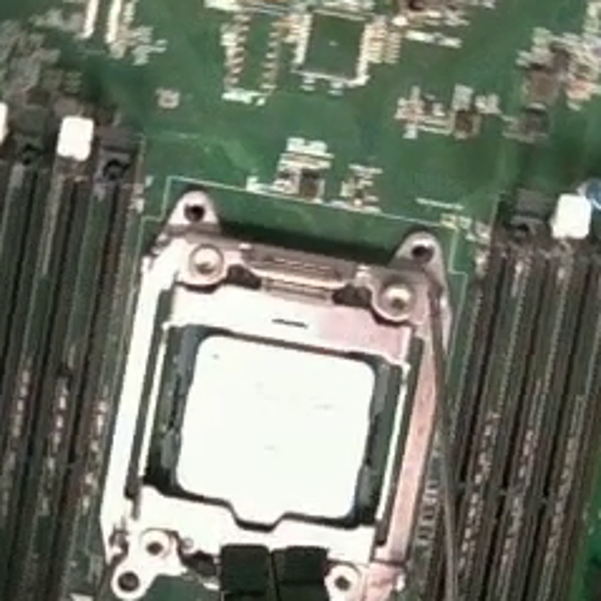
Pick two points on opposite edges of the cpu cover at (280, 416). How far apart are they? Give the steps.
Real size ≈ 7.7 cm
Opposite edges: (121, 389), (434, 443)
Size in the image = √((434 - 121)² + (443 - 389)²) = 318 px
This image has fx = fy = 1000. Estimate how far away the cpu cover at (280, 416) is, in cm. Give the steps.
Distance = focal length × real size / size in the image = 1000 × 7.7 / 318 = 24.2 cm
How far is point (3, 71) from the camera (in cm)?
24.6
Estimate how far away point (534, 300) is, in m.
0.24
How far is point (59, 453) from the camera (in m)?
0.25
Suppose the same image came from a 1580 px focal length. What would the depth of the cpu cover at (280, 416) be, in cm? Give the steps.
Distance = focal length × real size / size in the image = 1580 × 7.7 / 318 = 38.3 cm
